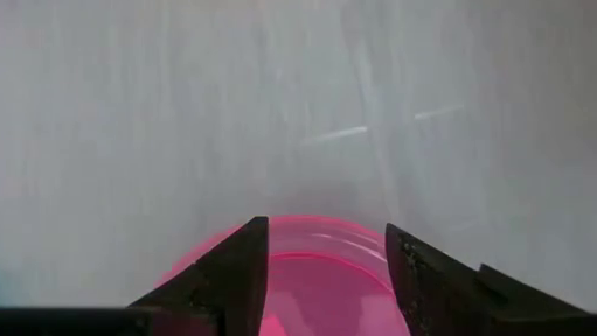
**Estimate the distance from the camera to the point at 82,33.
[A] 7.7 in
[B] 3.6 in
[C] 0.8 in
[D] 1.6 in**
A

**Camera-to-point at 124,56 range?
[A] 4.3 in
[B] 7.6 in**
B

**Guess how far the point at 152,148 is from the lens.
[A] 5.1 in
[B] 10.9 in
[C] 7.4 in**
C

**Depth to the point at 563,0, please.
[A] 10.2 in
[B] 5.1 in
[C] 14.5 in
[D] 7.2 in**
D

